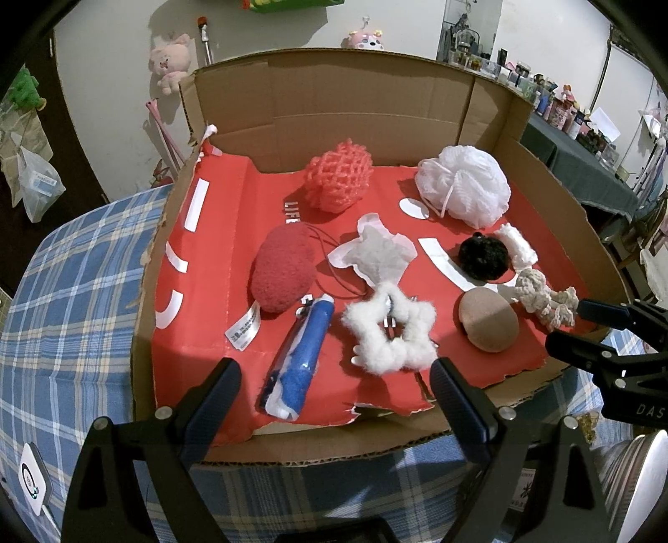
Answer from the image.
[request] Give an estimate of the distance between the red sponge at (284, 269) and point (490, 124). (Unit: meters)
[reply] 0.301
[request] Give an estimate of the distance between the fluffy star at (390, 329) and the box at (334, 79). (Unit: meters)
[reply] 0.223
[request] Give an estimate of the distance between point (395, 376) and the blue roll at (302, 355). (Unit: meters)
[reply] 0.059
[request] Give an estimate of the distance between point (398, 419) and the red sheet at (217, 233). (Unit: meters)
[reply] 0.174
[request] Give an estimate of the distance between point (377, 207) and point (535, 285). (Unit: meters)
[reply] 0.160
[request] Give an estimate of the distance between point (196, 230) and point (289, 326). (Unit: meters)
[reply] 0.099
[request] For the fluffy star at (390, 329) and the blue roll at (302, 355), which is farther from the camera?
[reply] fluffy star
